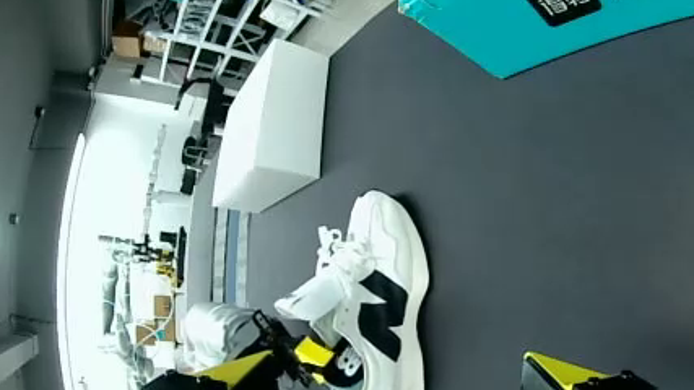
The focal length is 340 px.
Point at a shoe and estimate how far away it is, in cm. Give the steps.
Location: (364, 296)
Edges: (277, 303), (420, 307)
Apparent size = sqrt((420 - 277)^2 + (307 - 303)^2) = 143 px
Real size: about 16.6 cm
Distance = focal length * real size / apparent size = 340 * 16.6 / 143 = 39.5 cm
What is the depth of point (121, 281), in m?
1.361
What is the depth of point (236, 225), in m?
1.175
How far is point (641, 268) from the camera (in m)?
0.232
